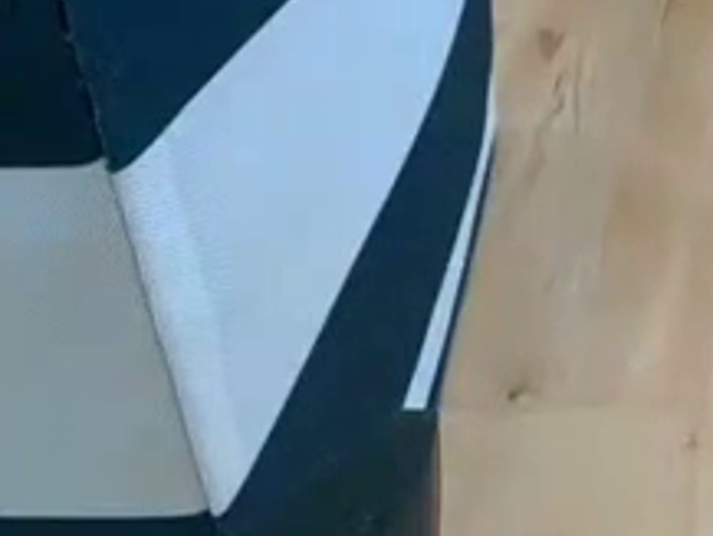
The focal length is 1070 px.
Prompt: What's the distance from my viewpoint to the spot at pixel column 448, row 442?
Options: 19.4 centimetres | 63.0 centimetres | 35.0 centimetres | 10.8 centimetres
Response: 35.0 centimetres

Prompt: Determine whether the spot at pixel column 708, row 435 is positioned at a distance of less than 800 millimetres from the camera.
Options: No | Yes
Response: Yes

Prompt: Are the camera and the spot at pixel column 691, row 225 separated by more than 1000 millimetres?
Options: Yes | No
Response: No

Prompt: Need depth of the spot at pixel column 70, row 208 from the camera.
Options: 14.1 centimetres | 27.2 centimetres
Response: 14.1 centimetres

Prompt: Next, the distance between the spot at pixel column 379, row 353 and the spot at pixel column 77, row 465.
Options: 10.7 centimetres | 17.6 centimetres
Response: 10.7 centimetres

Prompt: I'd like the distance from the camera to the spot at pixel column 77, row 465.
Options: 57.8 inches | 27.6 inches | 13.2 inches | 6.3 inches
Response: 6.3 inches

